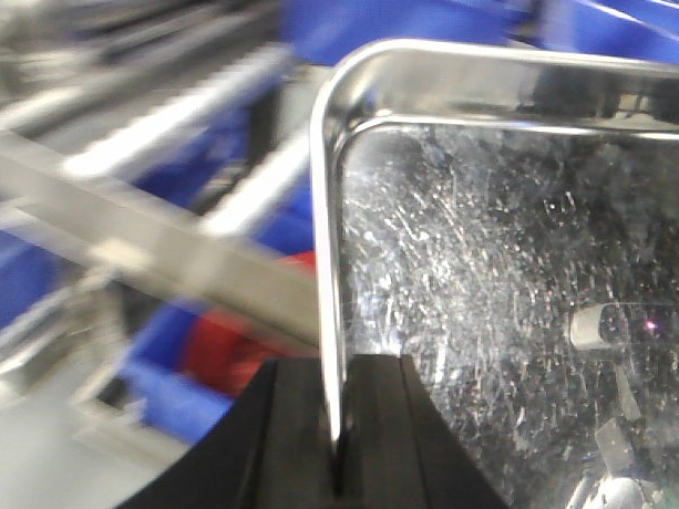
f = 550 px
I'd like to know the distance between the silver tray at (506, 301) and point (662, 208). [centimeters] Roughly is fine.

8 cm

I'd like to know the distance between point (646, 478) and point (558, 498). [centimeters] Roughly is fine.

3 cm

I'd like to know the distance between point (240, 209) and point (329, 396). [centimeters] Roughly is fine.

43 cm

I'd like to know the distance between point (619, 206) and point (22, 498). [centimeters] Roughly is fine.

123 cm

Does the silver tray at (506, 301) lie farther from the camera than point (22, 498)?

no

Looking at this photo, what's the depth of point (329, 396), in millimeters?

104 mm

